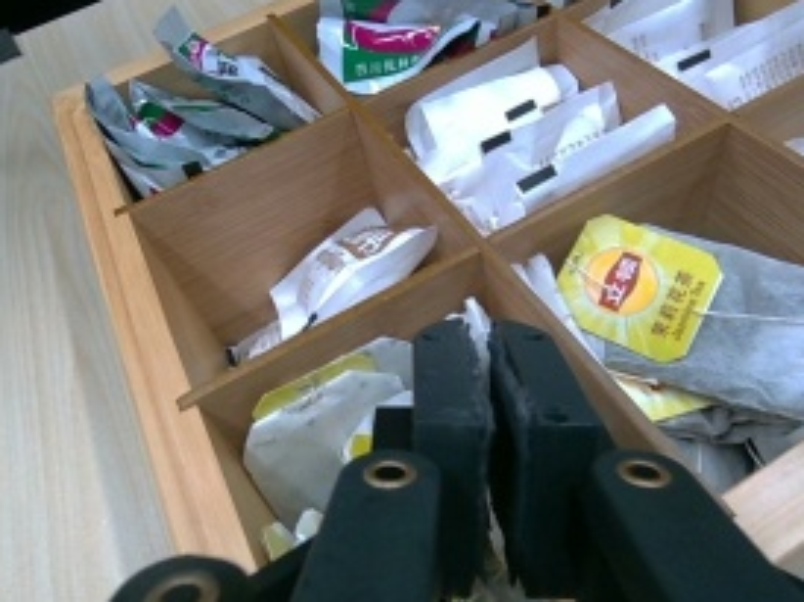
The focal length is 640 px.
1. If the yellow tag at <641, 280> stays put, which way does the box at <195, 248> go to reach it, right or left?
right
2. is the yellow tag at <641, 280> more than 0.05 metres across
No
